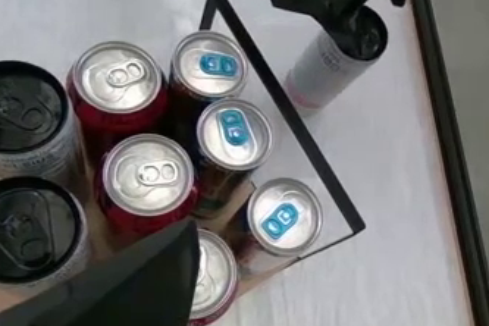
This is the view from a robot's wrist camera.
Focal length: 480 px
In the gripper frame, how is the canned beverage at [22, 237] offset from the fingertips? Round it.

Left: 16 cm; down: 6 cm; forward: 11 cm.

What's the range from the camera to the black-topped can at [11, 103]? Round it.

26 cm.

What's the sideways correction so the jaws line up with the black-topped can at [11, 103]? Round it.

Left: 17 cm.

